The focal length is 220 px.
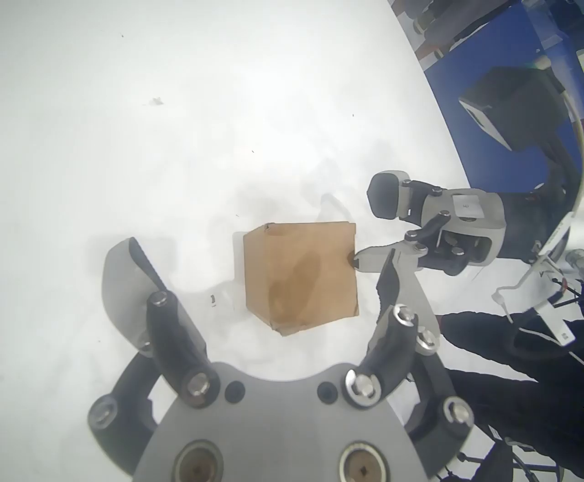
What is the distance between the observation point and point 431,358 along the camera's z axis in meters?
0.078

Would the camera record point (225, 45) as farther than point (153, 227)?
Yes

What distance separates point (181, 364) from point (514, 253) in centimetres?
23.6

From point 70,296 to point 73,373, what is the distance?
0.066 metres

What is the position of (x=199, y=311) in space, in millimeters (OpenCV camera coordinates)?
(-83, 71, 215)

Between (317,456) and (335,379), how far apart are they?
0.060 ft

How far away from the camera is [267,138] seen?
260 millimetres

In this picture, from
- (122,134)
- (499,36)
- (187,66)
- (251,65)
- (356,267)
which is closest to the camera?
(356,267)

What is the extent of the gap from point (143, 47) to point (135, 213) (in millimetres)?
178

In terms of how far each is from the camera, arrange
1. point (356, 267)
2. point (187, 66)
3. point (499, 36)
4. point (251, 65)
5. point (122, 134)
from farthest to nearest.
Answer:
point (499, 36) > point (251, 65) > point (187, 66) > point (122, 134) > point (356, 267)

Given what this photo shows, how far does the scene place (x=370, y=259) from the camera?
0.175 metres

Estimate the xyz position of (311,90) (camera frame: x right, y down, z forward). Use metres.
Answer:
(0.038, -0.204, 0.291)

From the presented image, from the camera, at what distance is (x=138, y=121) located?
0.207 metres

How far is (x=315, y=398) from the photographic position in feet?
0.182

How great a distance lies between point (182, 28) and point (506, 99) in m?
0.310

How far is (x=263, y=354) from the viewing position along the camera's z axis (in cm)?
23.6

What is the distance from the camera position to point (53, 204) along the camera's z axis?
17.6 cm

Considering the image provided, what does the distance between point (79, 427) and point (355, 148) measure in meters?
0.430

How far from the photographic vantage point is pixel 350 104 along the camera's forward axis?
31.6 cm

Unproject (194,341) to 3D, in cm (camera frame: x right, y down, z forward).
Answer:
(-3.2, 3.6, 7.6)

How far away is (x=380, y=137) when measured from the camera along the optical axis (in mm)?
334

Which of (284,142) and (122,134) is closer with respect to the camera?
(122,134)

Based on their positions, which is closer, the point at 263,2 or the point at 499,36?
the point at 263,2
